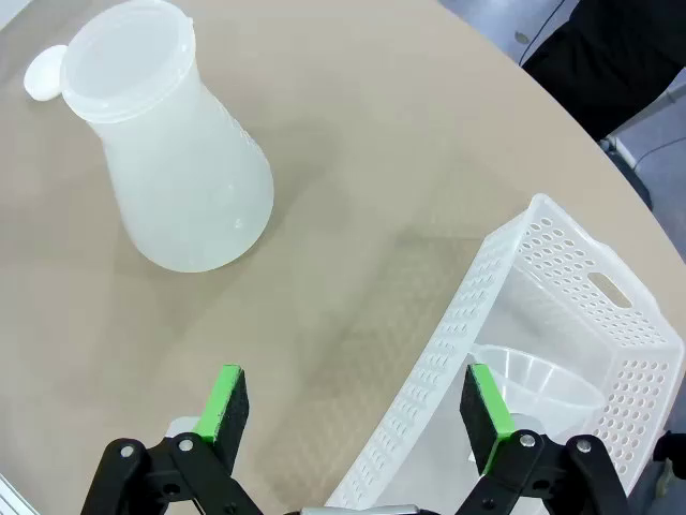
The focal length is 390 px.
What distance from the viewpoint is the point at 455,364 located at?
0.20 m

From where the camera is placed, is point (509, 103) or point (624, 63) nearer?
point (509, 103)

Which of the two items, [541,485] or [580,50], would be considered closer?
[541,485]

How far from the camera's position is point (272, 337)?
25.5 centimetres

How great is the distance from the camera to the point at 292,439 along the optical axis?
0.25 m

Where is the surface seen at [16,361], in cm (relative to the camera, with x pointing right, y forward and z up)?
(-25.2, 21.3, -7.5)

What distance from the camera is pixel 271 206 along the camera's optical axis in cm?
25.8

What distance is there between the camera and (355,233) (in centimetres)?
27.5

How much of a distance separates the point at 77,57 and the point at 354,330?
228 mm

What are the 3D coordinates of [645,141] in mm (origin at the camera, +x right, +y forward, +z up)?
(1512, 1471, 615)

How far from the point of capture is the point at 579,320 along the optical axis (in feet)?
1.00

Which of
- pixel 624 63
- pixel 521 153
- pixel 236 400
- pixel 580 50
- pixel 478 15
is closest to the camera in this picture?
pixel 236 400

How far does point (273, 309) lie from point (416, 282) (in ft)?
0.34

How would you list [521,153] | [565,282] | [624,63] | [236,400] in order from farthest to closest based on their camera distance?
[624,63] → [521,153] → [565,282] → [236,400]

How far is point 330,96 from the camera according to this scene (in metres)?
0.29

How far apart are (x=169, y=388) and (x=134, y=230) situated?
0.11m

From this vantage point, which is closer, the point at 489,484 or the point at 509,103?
the point at 489,484

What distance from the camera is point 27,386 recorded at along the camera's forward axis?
213 mm

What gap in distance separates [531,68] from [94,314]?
42.37 inches

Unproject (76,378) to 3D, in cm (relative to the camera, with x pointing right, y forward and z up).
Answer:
(-19.3, 22.3, -8.2)

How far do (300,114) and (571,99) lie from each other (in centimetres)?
83.7

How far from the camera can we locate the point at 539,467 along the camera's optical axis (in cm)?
8.6

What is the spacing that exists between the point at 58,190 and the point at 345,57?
0.26 metres
